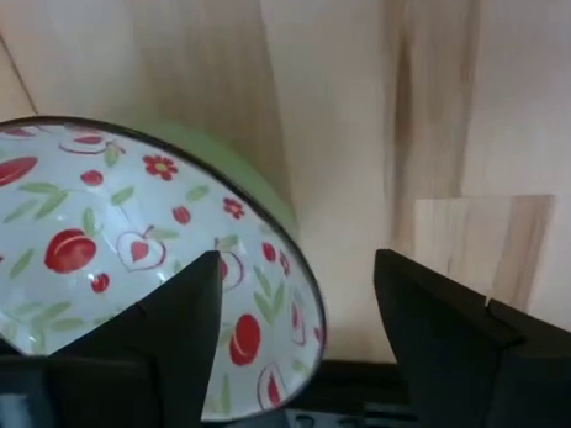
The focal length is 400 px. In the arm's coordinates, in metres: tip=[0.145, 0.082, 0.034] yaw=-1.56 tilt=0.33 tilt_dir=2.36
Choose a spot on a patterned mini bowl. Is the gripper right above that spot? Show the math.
Patterned mini bowl: pixel (80, 206)
Where the gripper would land: (329, 186)
Error right in the picture ≈ -0.096 m
Error up in the picture ≈ -0.014 m
Picture right, in the arm's axes = (cos(yaw), sin(yaw)) = (cos(-1.56), sin(-1.56)) = (0.011, -1.000)
Picture up, in the arm's axes = (-sin(yaw), cos(yaw)) = (1.000, 0.011)
Move = error right × picture right + error up × picture up = -0.096 × (0.011, -1.000) + (-0.014) × (1.000, 0.011) = (-0.015, 0.096) m
New position = tip + move = (0.145, 0.082) + (-0.015, 0.096) = (0.130, 0.178) m
Length of the move = √((-0.015)² + 0.096²) = 0.097 m
Lined up (within 0.02 m)? 0.097 ≥ 0.02, so no
